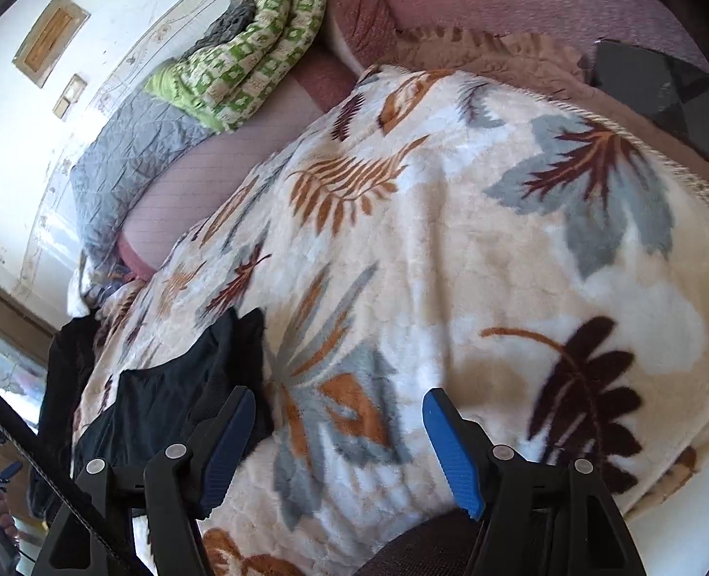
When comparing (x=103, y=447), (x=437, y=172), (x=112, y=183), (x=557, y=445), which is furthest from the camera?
(x=112, y=183)

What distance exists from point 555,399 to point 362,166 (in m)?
0.278

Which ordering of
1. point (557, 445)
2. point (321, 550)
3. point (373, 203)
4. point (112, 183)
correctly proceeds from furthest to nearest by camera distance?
point (112, 183)
point (373, 203)
point (321, 550)
point (557, 445)

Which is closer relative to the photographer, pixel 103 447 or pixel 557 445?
pixel 557 445

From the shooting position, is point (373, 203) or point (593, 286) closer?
point (593, 286)

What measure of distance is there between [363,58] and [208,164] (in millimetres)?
442

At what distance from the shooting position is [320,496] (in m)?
0.131

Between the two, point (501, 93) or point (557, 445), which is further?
point (501, 93)

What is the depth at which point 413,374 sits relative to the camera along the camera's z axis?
136 millimetres

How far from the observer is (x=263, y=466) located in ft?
0.505

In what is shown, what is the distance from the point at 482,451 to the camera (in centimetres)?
7.1

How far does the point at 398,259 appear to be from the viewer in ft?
0.590

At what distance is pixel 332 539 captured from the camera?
119 millimetres

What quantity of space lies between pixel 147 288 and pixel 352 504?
0.752 meters

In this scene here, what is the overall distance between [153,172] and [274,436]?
743 mm

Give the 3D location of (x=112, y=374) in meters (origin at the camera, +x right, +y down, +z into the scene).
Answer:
(-0.523, 0.176, 0.468)

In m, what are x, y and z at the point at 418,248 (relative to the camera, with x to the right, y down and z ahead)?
(0.037, -0.024, 0.173)

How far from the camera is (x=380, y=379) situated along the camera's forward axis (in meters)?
0.145

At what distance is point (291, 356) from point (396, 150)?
21.8 centimetres

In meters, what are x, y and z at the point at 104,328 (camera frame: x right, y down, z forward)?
(-0.782, 0.112, 0.691)

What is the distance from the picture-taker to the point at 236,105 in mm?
495

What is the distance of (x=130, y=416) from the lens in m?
0.278

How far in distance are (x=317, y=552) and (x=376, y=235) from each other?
210 millimetres
